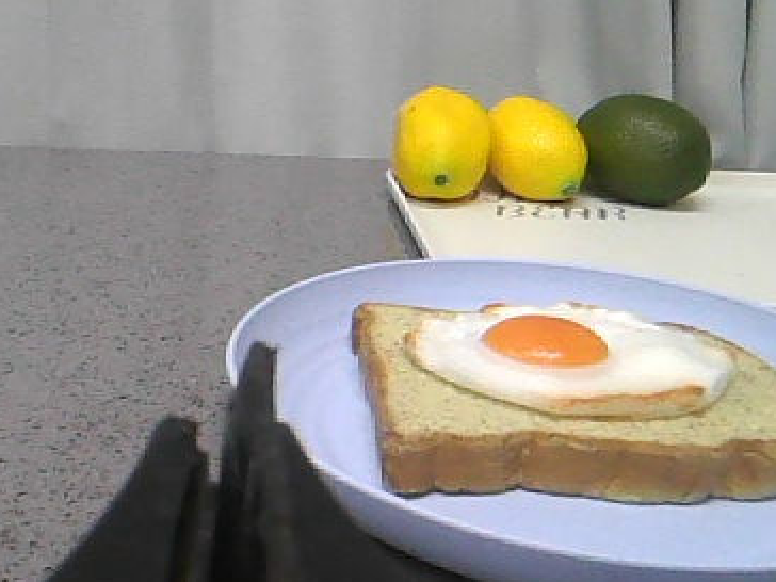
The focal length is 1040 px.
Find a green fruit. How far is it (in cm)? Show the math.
Location: (647, 146)
Endpoints: (644, 94), (644, 203)
Span in pixels = 203 - 94 = 109 px
Actual span ≈ 6.9 cm
Depth = focal length · actual span / span in pixels = 1040 · 6.9 / 109 = 65.8 cm
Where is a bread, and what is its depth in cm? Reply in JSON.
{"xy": [448, 438], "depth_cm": 31.3}
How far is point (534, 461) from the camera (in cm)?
31.6
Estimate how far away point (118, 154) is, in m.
0.783
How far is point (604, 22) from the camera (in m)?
0.747
